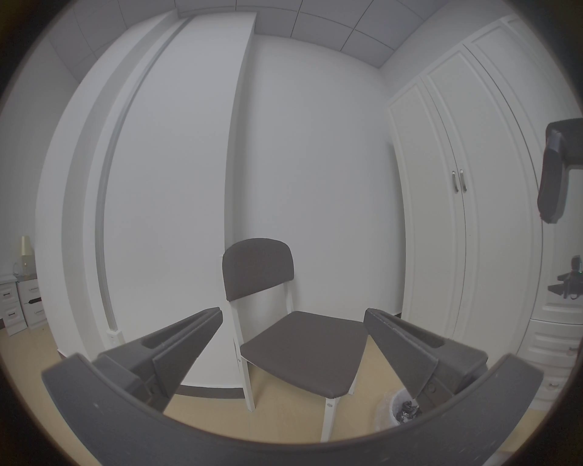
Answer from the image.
[INFO] foreground pick, pixel (334, 235) vs pixel (212, 112): Pixel (212, 112)
[INFO] pixel (384, 294) z distance from camera: 42.7 in
[INFO] pixel (213, 352) depth estimate: 21.1 in
[INFO] pixel (235, 309) vs pixel (415, 209) closest: Pixel (235, 309)
[INFO] Distance (pixel (200, 283), pixel (384, 294)): 49.2 in
